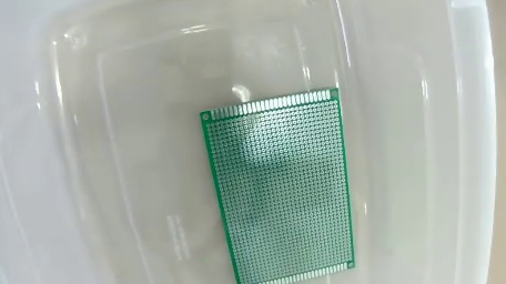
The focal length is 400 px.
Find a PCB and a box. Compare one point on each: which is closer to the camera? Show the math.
PCB: at (281, 192), depth ≈ 24.2 cm
Box: at (469, 93), depth ≈ 14.0 cm
Compare the depths: 14.0 < 24.2
Closer: box
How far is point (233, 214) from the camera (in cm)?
24.1
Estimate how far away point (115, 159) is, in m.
0.22
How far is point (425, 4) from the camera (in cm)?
14.6
